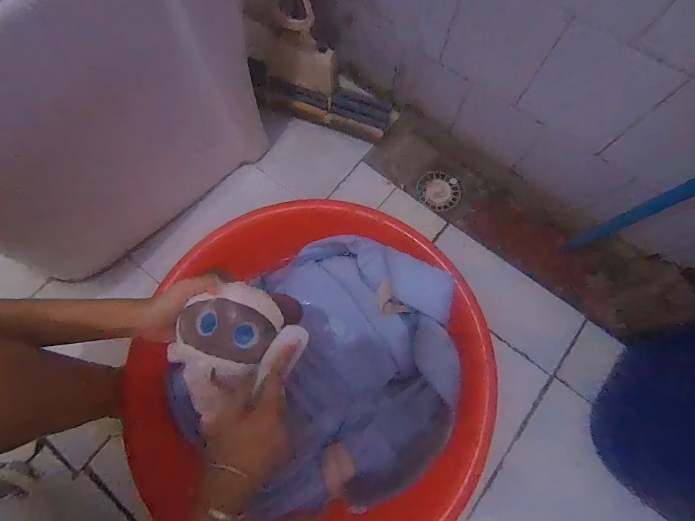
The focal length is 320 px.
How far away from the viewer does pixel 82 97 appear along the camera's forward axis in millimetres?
425

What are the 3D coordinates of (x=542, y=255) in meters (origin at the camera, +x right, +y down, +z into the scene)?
(0.411, -0.011, 0.685)

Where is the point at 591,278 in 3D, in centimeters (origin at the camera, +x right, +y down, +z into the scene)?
(48.0, 3.6, 63.9)

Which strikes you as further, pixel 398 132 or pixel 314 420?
pixel 398 132

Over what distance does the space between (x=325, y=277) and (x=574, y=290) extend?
1.645 feet

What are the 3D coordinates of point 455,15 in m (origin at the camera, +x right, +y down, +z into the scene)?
(0.170, -0.386, 0.511)

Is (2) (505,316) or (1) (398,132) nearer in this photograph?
(2) (505,316)

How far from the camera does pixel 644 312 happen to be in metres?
0.582

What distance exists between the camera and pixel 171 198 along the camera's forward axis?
59.9 cm

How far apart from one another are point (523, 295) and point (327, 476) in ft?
1.536

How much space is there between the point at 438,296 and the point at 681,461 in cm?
51.4

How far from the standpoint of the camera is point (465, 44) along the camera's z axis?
0.540 m

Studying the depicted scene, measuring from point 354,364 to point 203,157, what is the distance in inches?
17.44

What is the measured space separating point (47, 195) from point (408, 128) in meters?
0.642

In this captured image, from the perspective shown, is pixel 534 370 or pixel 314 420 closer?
pixel 314 420

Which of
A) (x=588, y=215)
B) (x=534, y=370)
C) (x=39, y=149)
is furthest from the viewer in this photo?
(x=588, y=215)

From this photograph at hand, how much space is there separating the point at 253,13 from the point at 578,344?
0.813 metres

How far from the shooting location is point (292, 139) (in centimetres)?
72.2

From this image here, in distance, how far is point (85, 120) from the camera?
44.6 cm

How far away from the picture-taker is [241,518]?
1.372 ft

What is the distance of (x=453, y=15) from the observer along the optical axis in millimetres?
512

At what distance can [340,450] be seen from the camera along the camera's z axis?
1.539 ft

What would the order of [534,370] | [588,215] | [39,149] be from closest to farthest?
[39,149]
[534,370]
[588,215]
